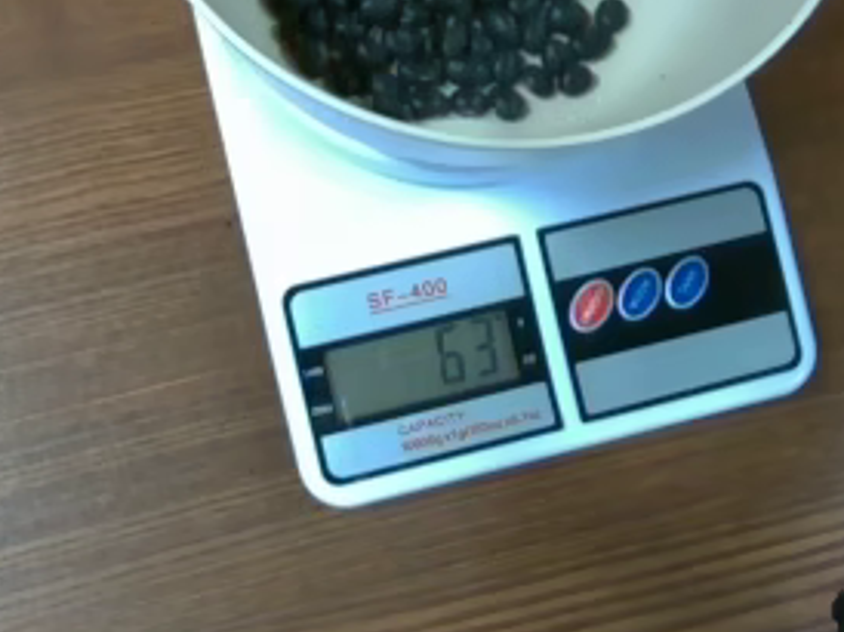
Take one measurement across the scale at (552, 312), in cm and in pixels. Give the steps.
True span ≈ 15.0 cm
Opposite edges: (254, 270), (764, 150)
Span in pixels = sqrt((764 - 254)^2 + (270 - 150)^2) = 524 px
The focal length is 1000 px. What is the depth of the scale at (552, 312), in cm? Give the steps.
Distance = focal length * true span / span in pixels = 1000 * 15.0 / 524 = 28.6 cm
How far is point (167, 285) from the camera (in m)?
0.294
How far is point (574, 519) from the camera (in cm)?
29.0
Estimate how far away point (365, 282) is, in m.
0.275
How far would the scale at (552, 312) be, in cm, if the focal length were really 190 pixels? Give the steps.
Distance = focal length * true span / span in pixels = 190 * 15.0 / 524 = 5.4 cm
